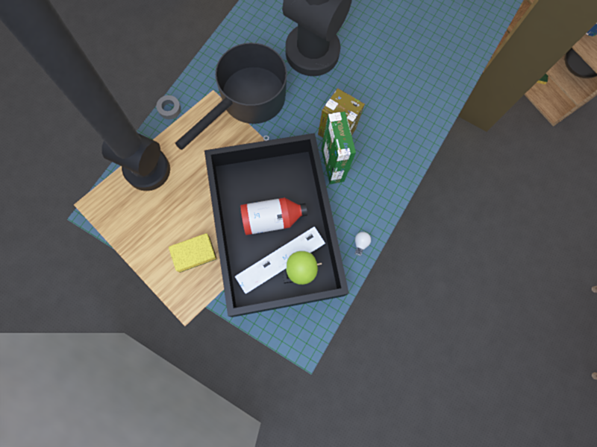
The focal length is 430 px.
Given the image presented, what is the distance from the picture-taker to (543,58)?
159.8cm

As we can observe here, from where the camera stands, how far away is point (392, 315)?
189.2cm

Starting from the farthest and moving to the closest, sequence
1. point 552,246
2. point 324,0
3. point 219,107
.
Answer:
point 552,246
point 219,107
point 324,0

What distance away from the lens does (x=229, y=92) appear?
1100 millimetres

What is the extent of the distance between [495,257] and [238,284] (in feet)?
4.746

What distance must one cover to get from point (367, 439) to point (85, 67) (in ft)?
5.585

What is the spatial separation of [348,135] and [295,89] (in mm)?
300

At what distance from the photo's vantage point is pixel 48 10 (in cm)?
53.3

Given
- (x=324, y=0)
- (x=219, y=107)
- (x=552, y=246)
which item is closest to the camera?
(x=324, y=0)

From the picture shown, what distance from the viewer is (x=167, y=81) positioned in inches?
84.34

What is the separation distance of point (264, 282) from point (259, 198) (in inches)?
8.02

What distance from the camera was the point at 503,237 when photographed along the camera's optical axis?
6.559 ft

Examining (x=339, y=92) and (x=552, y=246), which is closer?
(x=339, y=92)

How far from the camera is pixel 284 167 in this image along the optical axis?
105.4cm

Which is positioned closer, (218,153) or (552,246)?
(218,153)

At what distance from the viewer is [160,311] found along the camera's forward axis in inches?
73.31

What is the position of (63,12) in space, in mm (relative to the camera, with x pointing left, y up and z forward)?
(1225, 1101, 2222)

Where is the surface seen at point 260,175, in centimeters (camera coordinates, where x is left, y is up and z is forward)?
(9.2, 11.8, 104.7)

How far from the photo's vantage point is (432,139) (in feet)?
3.579

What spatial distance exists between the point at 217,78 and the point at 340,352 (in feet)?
4.200

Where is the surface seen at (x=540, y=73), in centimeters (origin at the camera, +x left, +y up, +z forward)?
(-94.2, 58.5, 166.1)

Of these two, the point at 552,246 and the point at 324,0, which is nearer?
the point at 324,0

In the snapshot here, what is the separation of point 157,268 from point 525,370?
166.1 centimetres
